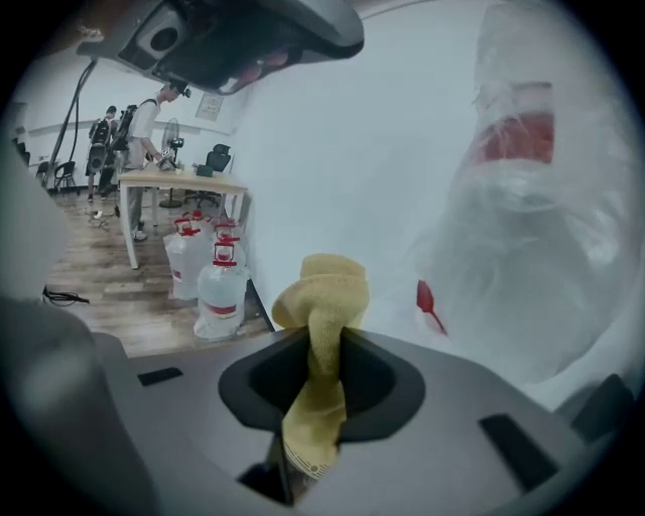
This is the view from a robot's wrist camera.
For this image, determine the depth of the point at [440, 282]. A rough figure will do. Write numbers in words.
One hundred thirty-one millimetres.
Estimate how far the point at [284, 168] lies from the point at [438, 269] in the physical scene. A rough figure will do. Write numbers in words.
Eight hundred seventy-six millimetres.
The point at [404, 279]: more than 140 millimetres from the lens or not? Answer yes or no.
Yes.
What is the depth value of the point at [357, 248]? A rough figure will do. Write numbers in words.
Four hundred thirty-four millimetres.
